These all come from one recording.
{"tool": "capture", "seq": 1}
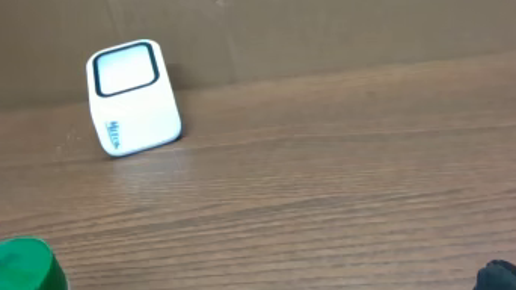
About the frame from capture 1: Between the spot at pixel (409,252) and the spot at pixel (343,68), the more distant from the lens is the spot at pixel (343,68).
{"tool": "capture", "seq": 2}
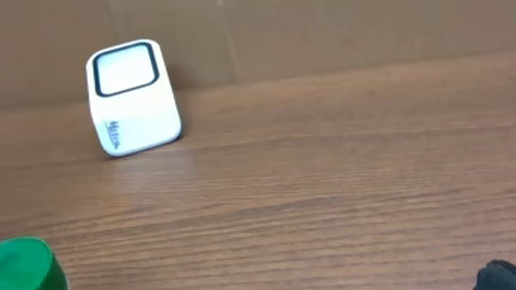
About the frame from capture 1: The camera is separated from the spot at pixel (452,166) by 16.2 in.
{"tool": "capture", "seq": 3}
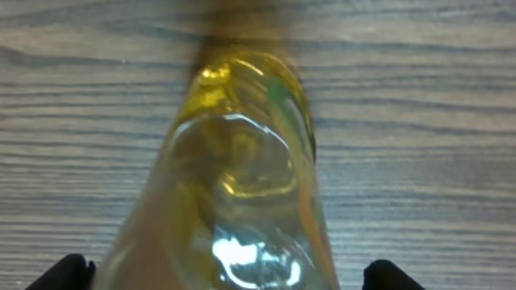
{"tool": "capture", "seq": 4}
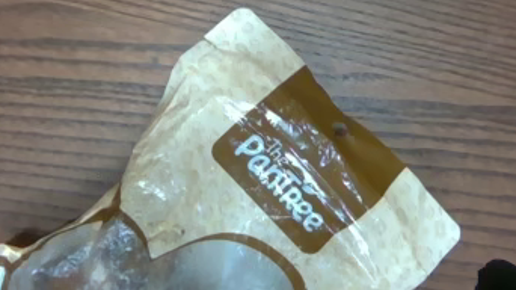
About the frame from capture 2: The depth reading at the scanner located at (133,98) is 20.3 in.
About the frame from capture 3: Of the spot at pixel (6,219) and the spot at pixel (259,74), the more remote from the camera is the spot at pixel (6,219).
